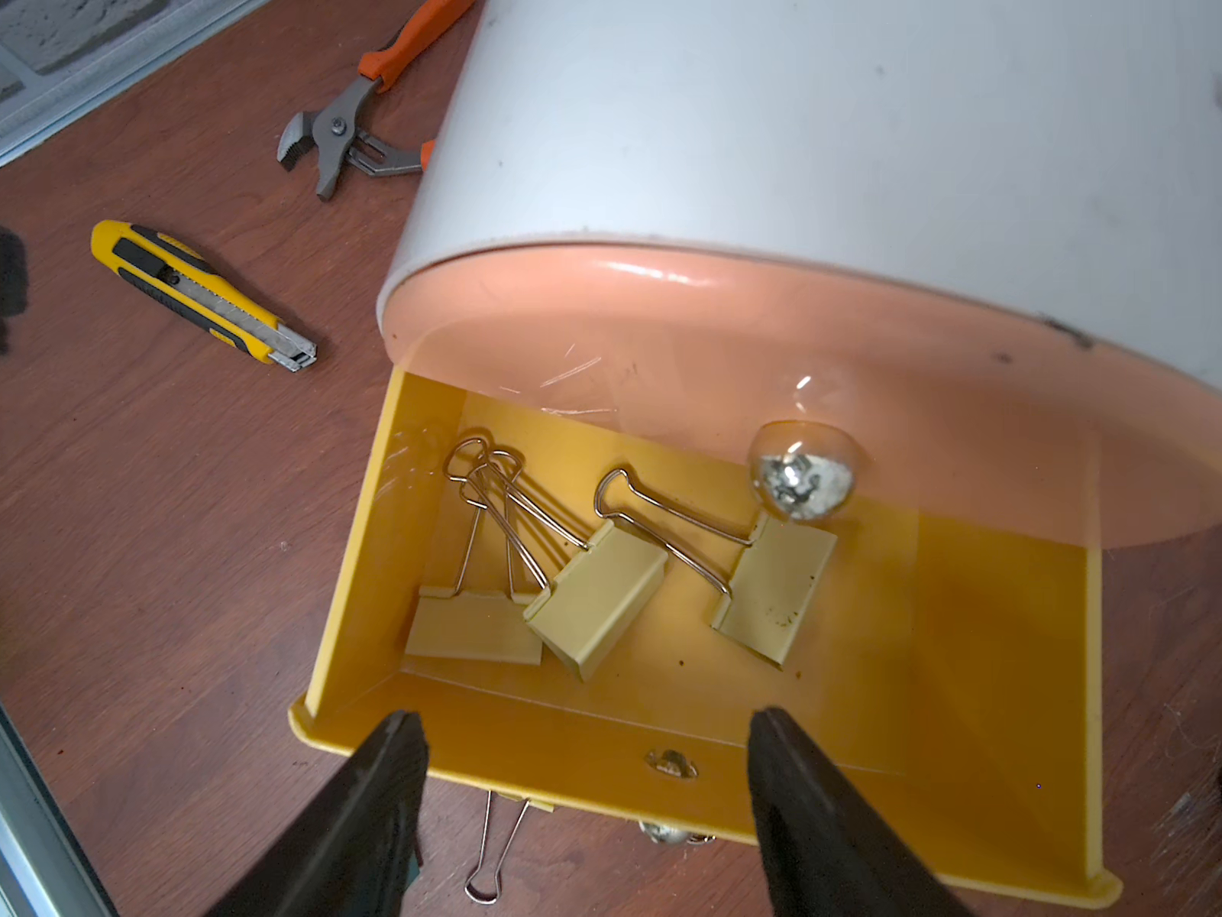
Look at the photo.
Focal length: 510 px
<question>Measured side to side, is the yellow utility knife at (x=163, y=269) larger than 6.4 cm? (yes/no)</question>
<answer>No</answer>
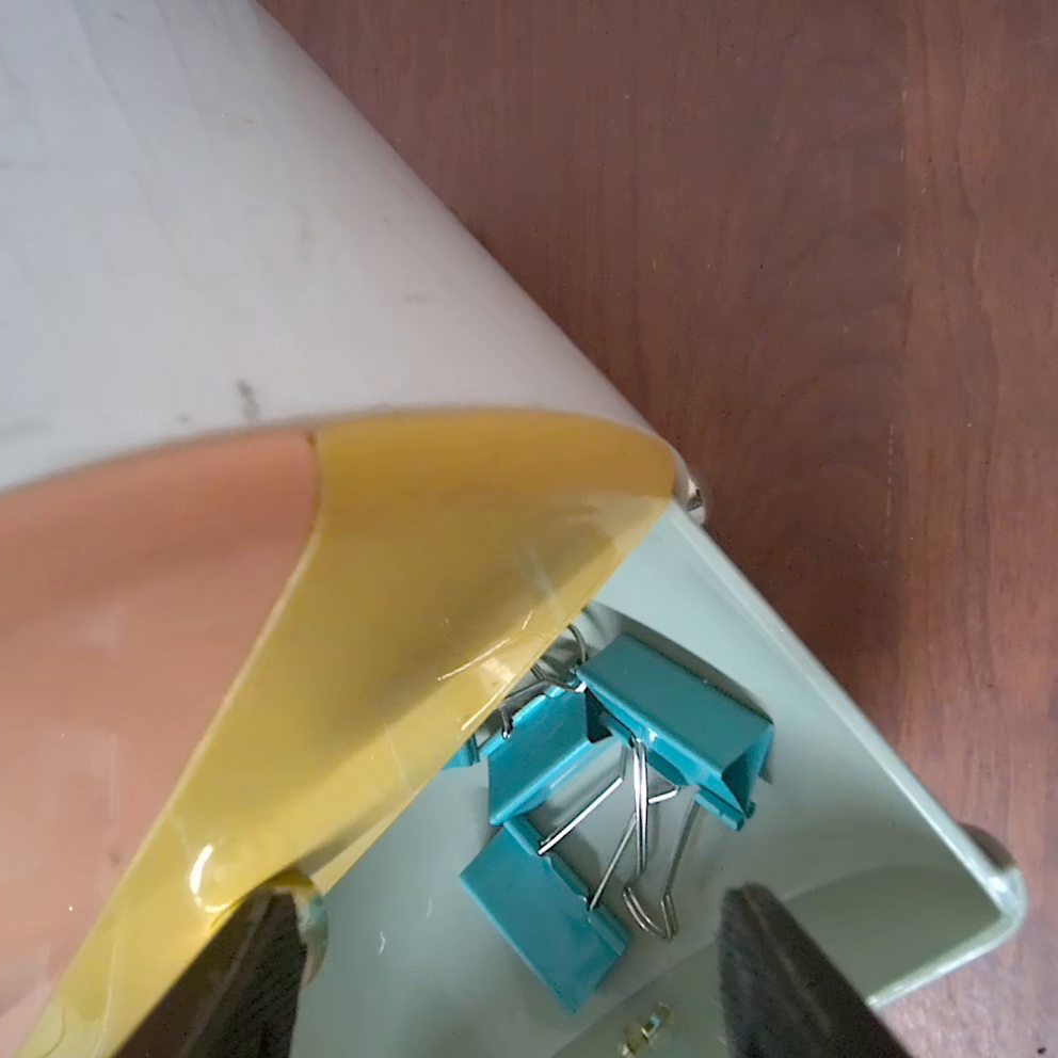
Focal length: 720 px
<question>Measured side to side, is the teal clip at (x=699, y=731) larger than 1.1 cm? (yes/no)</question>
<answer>Yes</answer>
